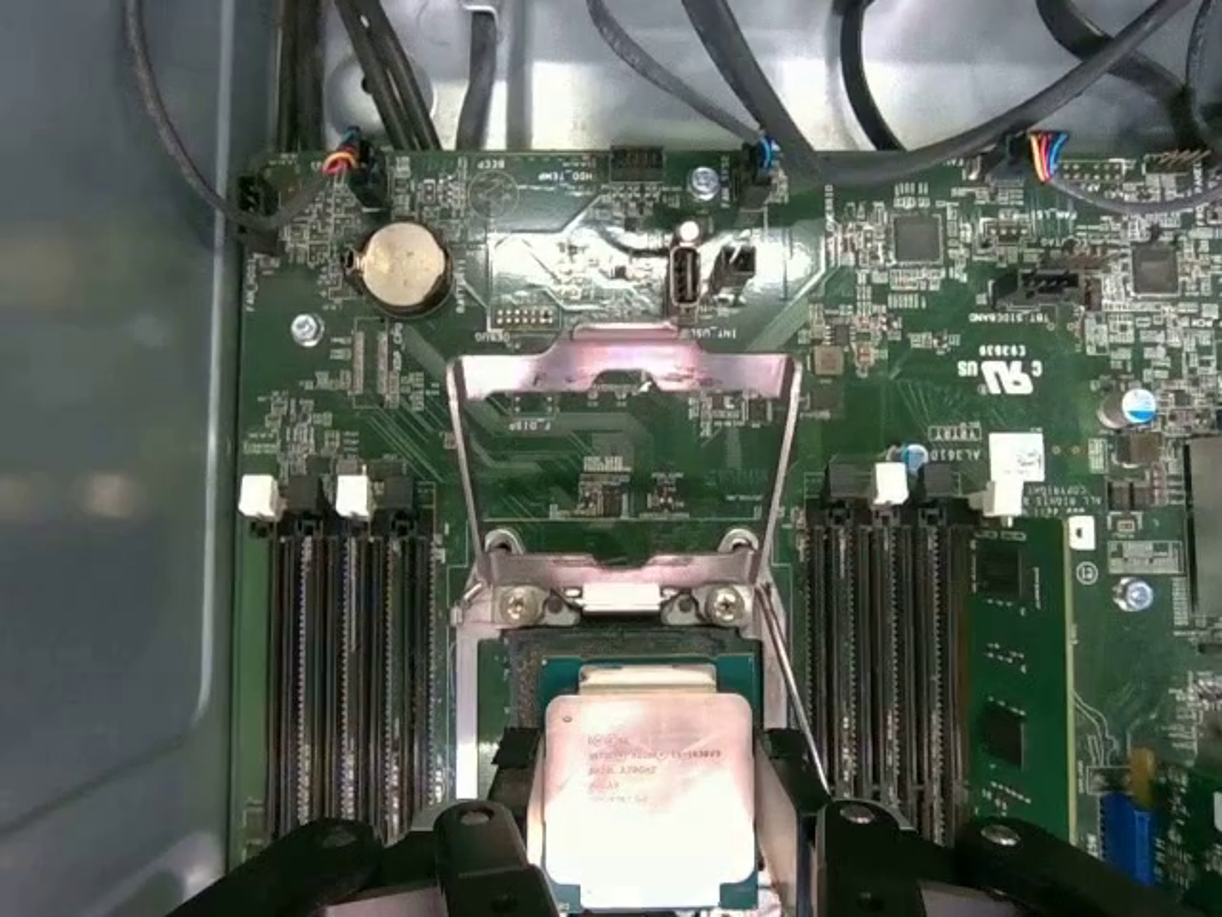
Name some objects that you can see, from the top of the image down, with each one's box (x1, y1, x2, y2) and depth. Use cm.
- black cable: [586, 0, 760, 143], 13.3 cm
- black cable: [684, 0, 1190, 185], 13.5 cm
- black cable: [124, 0, 330, 233], 13.9 cm
- black cable: [840, 0, 905, 151], 18.8 cm
- black cable: [355, 0, 441, 149], 19.2 cm
- black cable: [334, 0, 414, 151], 19.3 cm
- black cable: [1035, 0, 1203, 147], 18.0 cm
- black cable: [296, 0, 325, 151], 19.6 cm
- black cable: [275, 0, 304, 151], 19.7 cm
- black cable: [456, 11, 498, 149], 19.6 cm
- green motherboard: [231, 149, 1222, 900], 16.1 cm
- metal screw: [687, 166, 722, 203], 18.1 cm
- cylindrical capacitor: [351, 220, 453, 319], 17.4 cm
- metal screw: [290, 313, 323, 348], 17.8 cm
- cylindrical capacitor: [1098, 388, 1157, 430], 17.1 cm
- metal screw: [1115, 577, 1155, 613], 17.5 cm
- metal screw: [706, 586, 745, 625], 17.0 cm
- metal screw: [981, 823, 1020, 848], 10.5 cm

